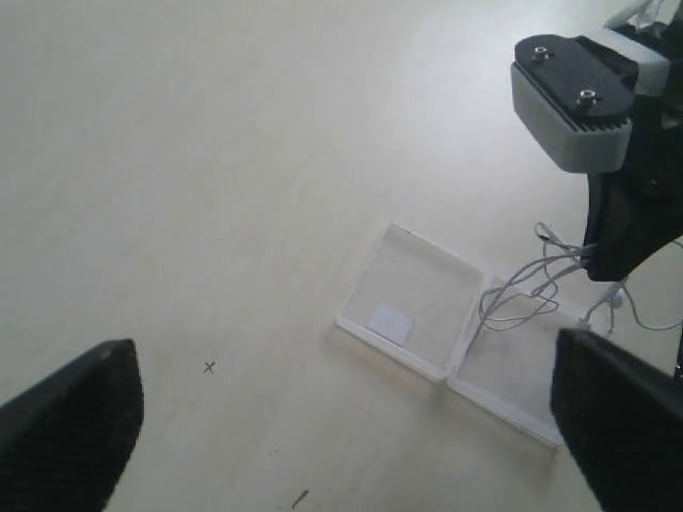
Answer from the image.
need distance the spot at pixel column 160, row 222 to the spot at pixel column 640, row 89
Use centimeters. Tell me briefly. It's about 34 cm.
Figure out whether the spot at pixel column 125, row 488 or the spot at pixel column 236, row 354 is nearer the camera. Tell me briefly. I'd say the spot at pixel column 125, row 488.
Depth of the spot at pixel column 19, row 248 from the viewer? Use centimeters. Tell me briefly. About 40 cm from the camera.
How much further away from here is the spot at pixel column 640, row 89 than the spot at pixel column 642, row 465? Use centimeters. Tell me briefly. The spot at pixel column 640, row 89 is 12 cm farther back.
